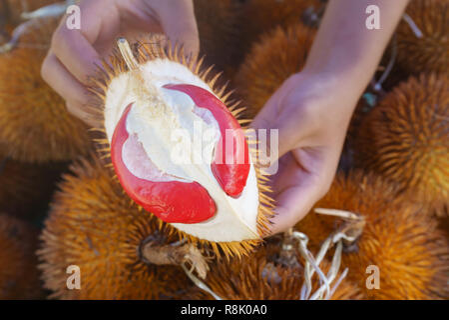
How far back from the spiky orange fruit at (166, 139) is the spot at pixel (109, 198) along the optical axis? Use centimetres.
18.7 centimetres

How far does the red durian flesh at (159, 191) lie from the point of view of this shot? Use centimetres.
35.1 centimetres

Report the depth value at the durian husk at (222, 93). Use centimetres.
40.5 centimetres

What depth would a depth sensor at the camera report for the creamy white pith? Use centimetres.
34.9 centimetres

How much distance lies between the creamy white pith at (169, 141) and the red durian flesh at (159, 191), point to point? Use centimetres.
2.9 centimetres

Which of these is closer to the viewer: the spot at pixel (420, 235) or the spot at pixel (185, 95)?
the spot at pixel (185, 95)

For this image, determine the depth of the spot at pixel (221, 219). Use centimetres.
36.8 centimetres

